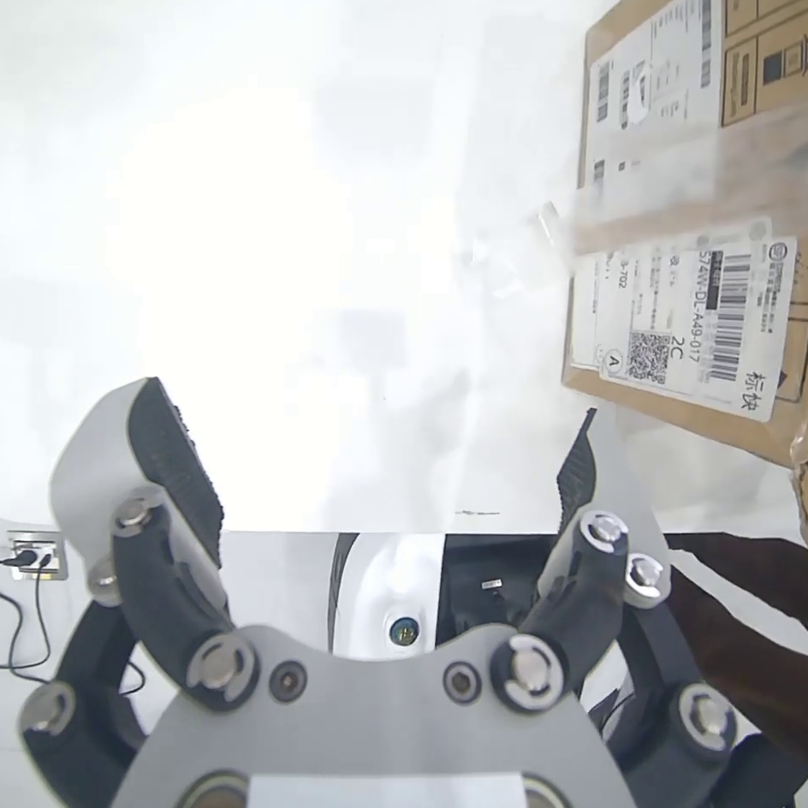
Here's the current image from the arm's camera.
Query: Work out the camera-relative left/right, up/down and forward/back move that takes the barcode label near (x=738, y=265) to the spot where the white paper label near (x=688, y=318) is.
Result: 3 mm left, then 19 mm down, then 28 mm forward
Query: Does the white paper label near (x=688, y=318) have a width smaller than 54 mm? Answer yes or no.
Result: No
